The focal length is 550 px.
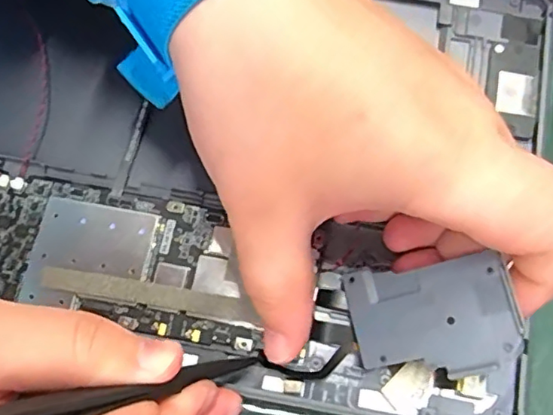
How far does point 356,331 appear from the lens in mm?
175

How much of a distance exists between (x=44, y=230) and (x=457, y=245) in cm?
13.6

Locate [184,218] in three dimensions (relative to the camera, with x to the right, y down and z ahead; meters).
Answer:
(-0.031, 0.004, 0.191)

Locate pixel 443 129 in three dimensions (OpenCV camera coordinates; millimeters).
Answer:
(39, -18, 129)

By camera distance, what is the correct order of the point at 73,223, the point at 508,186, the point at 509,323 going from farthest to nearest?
1. the point at 73,223
2. the point at 509,323
3. the point at 508,186

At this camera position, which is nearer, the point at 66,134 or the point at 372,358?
the point at 372,358

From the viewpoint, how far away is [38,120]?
0.670 ft

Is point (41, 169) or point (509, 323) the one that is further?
point (41, 169)

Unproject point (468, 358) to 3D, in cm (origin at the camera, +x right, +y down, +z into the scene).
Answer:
(5.5, 4.4, 15.6)

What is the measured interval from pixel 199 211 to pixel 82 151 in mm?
48

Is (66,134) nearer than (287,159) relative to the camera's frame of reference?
No

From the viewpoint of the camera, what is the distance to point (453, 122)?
12.9 centimetres

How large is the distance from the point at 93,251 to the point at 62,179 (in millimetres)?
29

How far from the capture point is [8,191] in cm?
19.5

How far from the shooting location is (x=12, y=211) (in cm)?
19.4

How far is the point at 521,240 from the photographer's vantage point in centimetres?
13.2

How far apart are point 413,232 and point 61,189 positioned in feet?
0.39

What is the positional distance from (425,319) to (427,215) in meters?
0.04

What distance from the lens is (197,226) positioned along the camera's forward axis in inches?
7.50

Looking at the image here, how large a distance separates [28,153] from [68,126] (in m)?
0.02

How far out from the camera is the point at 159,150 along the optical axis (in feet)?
0.65

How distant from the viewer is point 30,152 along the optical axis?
0.20 meters

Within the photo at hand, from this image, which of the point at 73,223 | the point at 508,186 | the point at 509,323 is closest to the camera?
the point at 508,186
